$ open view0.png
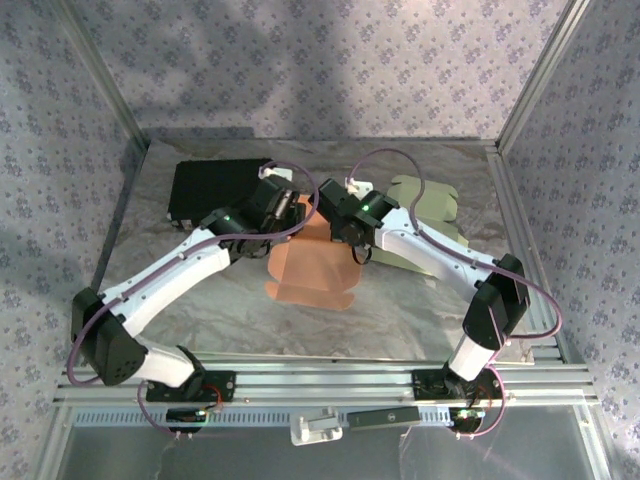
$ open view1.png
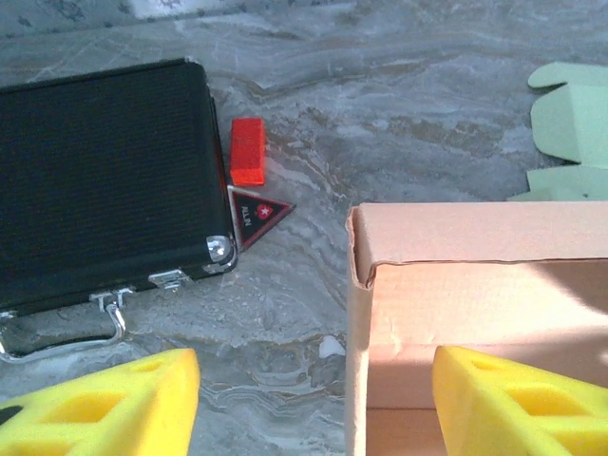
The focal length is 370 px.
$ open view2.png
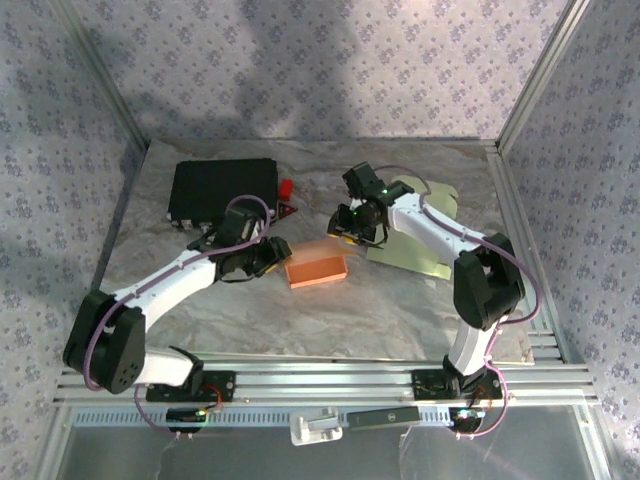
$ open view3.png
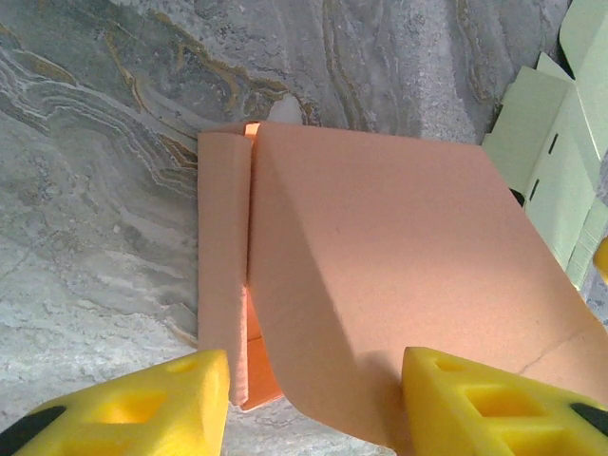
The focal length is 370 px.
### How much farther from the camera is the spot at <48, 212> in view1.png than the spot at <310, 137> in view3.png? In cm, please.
14.9 cm

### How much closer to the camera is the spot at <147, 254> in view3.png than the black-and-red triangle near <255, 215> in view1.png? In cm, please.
19.9 cm

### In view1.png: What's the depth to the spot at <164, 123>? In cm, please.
31.7 cm

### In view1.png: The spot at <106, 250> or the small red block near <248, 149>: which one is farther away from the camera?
The small red block near <248, 149>

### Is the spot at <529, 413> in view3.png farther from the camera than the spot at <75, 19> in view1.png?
No

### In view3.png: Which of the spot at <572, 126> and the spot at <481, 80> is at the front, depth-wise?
The spot at <481, 80>

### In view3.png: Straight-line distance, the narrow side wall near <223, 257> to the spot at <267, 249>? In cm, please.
2.5 cm

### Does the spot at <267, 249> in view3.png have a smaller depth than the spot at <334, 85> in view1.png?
Yes

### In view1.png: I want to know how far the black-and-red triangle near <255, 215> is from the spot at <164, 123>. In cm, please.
11.1 cm

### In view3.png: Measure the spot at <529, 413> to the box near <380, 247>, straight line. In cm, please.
6.7 cm

